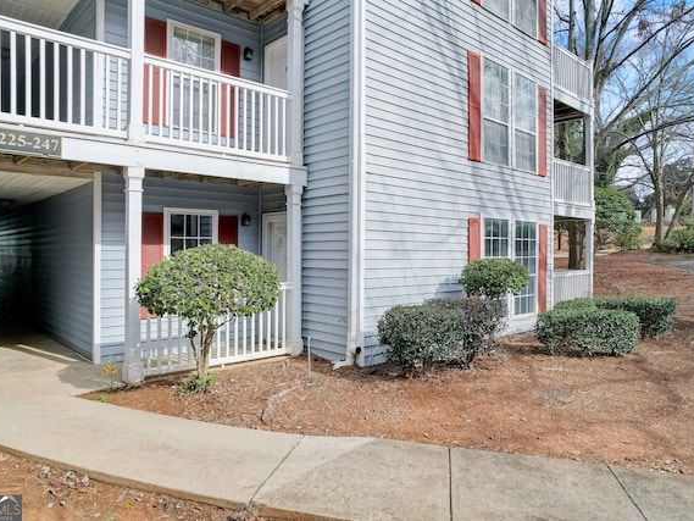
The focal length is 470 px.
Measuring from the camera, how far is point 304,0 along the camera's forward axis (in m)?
7.42

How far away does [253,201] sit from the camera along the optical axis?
341 inches

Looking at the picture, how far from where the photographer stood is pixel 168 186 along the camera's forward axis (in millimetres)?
7595

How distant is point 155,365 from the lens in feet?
21.1

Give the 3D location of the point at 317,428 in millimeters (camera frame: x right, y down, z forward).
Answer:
(-285, 1624, 4552)

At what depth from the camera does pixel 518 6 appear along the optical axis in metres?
10.0

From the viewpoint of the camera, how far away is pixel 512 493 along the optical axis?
10.7ft

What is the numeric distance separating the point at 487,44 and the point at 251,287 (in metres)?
6.88

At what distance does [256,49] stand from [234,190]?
266 centimetres

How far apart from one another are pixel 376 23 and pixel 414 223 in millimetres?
3049

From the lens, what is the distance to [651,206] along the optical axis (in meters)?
36.6

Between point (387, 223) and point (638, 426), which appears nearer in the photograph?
point (638, 426)

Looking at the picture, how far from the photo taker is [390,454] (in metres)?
3.86

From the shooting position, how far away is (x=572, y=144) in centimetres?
2293

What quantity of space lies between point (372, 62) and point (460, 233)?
3.36 meters

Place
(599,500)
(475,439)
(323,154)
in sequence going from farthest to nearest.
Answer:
(323,154) → (475,439) → (599,500)

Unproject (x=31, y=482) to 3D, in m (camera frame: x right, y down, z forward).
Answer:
(-2.31, 1.62, 3.39)

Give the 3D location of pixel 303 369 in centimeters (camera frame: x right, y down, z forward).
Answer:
(-62, 153, 665)

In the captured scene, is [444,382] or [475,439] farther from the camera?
[444,382]

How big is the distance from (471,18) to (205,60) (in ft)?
15.9

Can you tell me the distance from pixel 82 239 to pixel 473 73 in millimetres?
7339

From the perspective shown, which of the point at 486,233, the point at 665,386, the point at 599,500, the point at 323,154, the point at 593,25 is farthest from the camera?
the point at 593,25

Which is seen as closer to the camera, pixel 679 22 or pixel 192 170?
pixel 192 170
